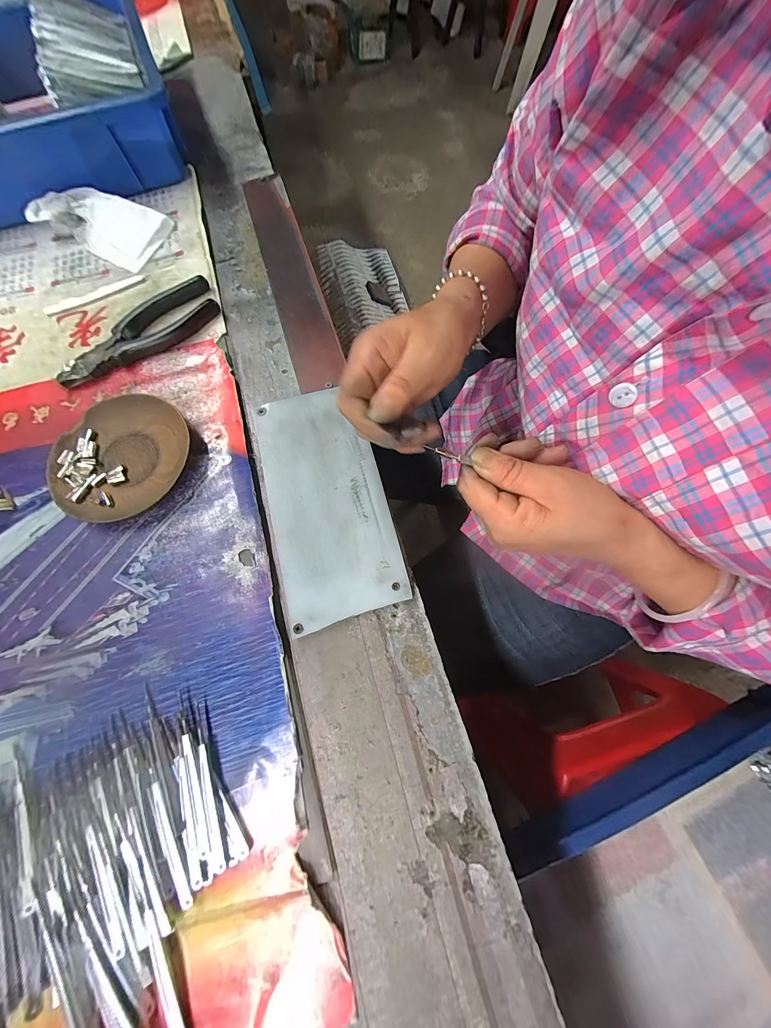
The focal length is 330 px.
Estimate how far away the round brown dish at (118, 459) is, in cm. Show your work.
Edge pixels: (48, 459), (188, 459)
Physical size across the view: about 12.0 cm
Size in the image = 188 - 48 = 140 px
Distance = focal length * physical size / size in the image = 330 * 12.0 / 140 = 28.3 cm
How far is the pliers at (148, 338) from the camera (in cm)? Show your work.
Edge pixels: (56, 379), (213, 297)
Physical size across the view: about 17.5 cm
Size in the image = sqrt((213 - 56)^2 + (379 - 297)^2) = 177 px
Distance = focal length * physical size / size in the image = 330 * 17.5 / 177 = 32.6 cm
